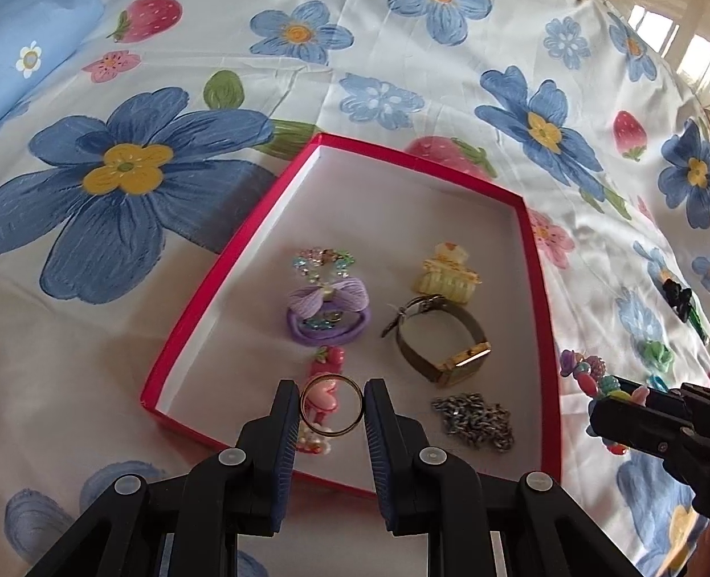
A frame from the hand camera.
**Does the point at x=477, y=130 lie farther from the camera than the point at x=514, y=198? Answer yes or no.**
Yes

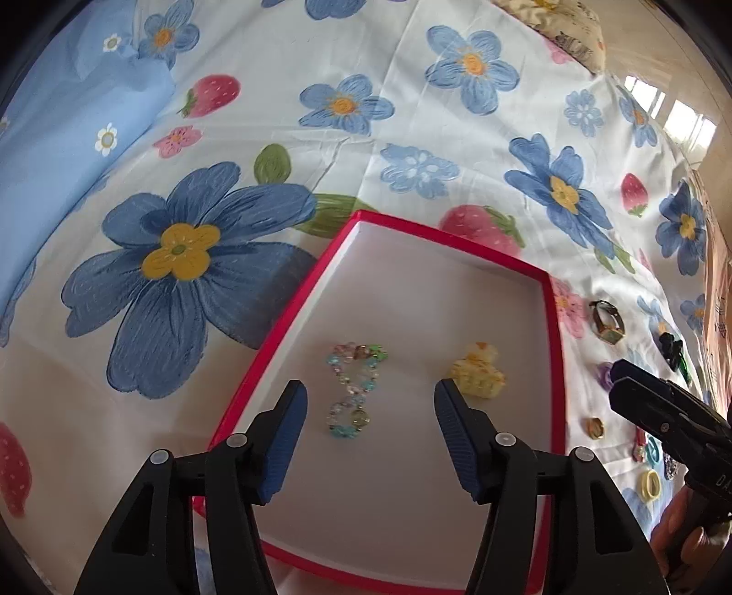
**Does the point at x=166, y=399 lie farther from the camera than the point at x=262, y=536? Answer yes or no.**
Yes

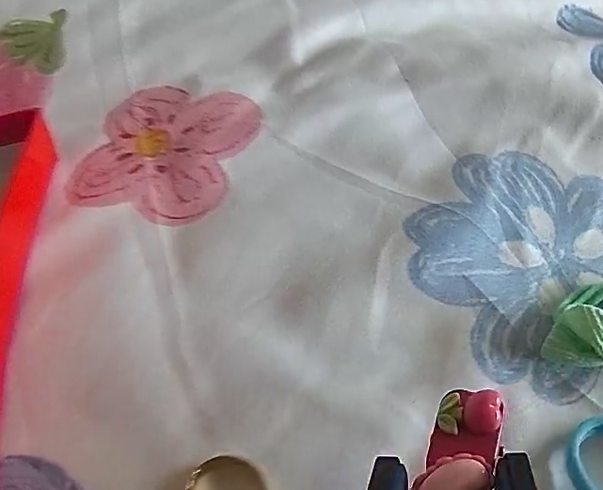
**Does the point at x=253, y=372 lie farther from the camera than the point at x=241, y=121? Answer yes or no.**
No

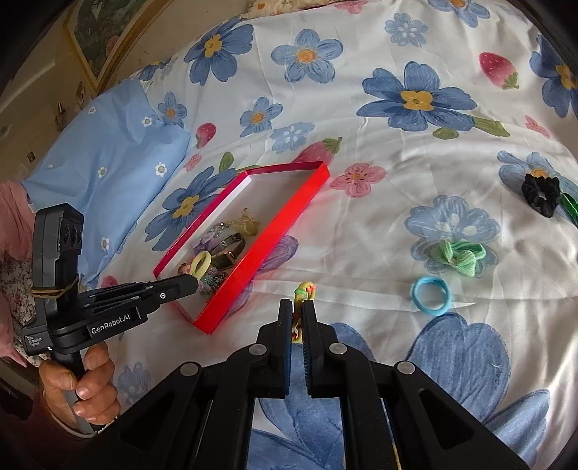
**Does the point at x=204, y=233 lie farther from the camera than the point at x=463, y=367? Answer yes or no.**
Yes

